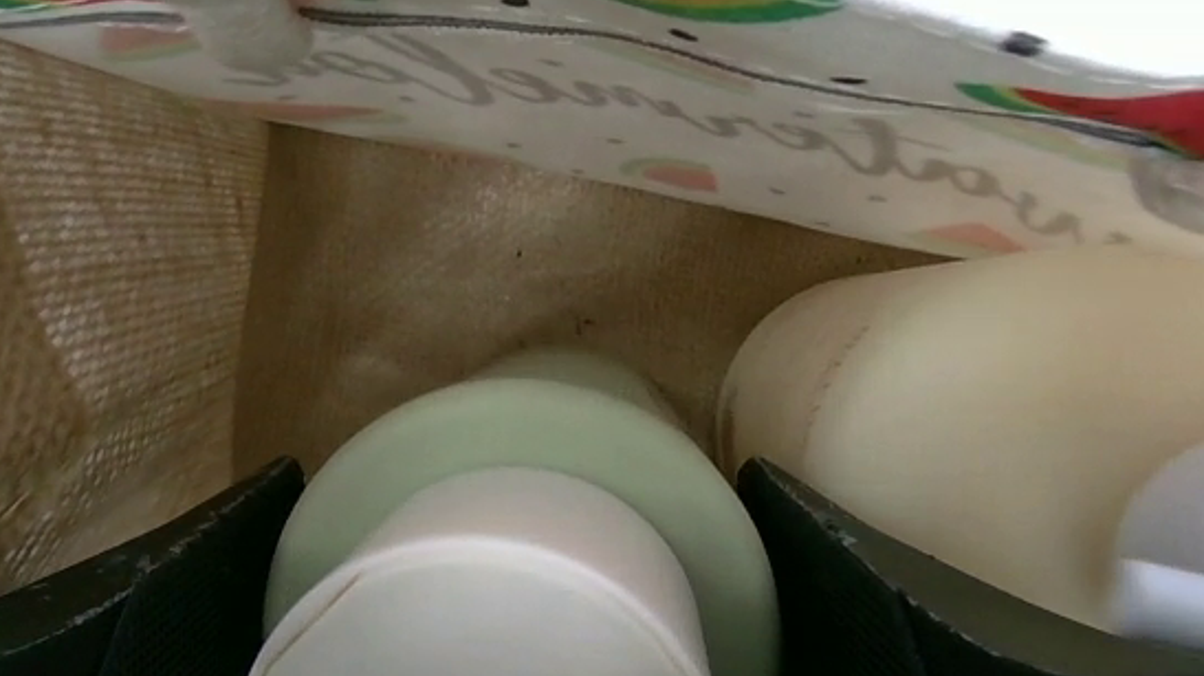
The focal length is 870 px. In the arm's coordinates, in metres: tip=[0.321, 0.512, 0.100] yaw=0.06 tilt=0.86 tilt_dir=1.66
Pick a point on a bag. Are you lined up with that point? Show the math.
Bag: at (150, 271)
Spot straight below the gripper: (517, 467)
Offset right in the picture ≈ -0.059 m
Offset up in the picture ≈ 0.033 m
Picture right, in the arm's axes = (cos(yaw), sin(yaw)) = (cos(0.06), sin(0.06)) = (0.998, 0.060)
Picture up, in the arm's axes = (-sin(yaw), cos(yaw)) = (-0.060, 0.998)
Move = offset right · picture right + offset up · picture up = -0.059 · (0.998, 0.060) + 0.033 · (-0.060, 0.998) = (-0.061, 0.029) m
Target = tip + move = (0.321, 0.512) + (-0.061, 0.029) = (0.260, 0.541) m
Distance to move = √((-0.061)² + 0.029²) = 0.068 m
Lined up (within 0.02 m)? 0.068 ≥ 0.02, so no
